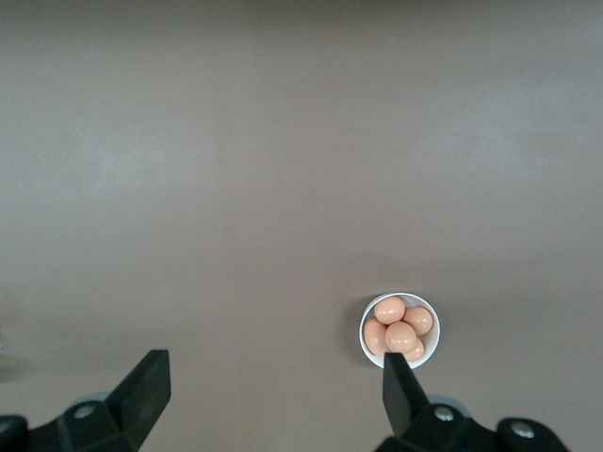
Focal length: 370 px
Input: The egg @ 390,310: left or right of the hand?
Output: The egg @ 390,310? right.
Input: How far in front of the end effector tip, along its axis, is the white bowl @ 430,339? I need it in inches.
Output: Roughly 13.9 in ahead of the tips.
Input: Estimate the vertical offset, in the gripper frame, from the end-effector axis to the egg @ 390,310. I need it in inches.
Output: The up/down move of the end effector in its own frame that lines it up with the egg @ 390,310 is 3.9 in down.
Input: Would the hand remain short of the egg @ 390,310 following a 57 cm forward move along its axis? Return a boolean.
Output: false
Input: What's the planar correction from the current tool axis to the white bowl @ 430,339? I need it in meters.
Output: Move the gripper 0.199 m to the right and 0.147 m down.
